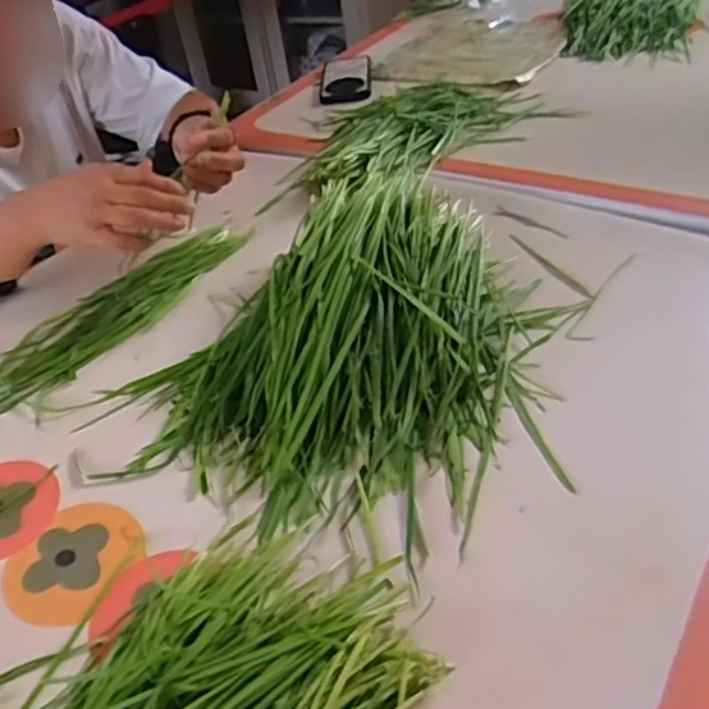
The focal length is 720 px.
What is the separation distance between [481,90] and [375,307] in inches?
22.25

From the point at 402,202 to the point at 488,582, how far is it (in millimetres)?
352

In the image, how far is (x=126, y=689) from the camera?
0.40 meters

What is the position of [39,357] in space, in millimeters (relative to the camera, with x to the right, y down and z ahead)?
(-296, 3, 679)

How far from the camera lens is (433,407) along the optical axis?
0.56m

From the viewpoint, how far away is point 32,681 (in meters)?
0.44

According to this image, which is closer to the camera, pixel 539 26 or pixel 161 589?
pixel 161 589

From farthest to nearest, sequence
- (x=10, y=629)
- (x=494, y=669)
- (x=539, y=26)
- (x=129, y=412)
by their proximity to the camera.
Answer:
(x=539, y=26) → (x=129, y=412) → (x=10, y=629) → (x=494, y=669)

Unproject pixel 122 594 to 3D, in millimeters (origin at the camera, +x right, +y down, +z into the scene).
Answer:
(-152, 157, 474)

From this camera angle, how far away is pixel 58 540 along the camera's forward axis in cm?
51.9

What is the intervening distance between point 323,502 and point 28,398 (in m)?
0.30

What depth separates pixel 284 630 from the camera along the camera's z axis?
42.2 cm

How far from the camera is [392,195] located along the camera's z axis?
2.158 ft

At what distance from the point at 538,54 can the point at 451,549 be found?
90.0 centimetres

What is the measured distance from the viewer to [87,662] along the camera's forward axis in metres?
0.44

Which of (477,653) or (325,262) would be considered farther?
(325,262)

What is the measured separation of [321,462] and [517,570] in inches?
6.35

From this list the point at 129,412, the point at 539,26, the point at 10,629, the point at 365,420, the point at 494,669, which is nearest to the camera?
the point at 494,669

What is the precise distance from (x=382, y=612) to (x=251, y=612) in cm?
7.8

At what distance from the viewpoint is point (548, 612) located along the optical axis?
43.6cm

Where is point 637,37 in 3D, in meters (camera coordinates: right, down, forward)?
(0.423, -0.473, 1.080)

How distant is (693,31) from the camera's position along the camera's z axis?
1.13 m

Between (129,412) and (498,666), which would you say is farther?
(129,412)
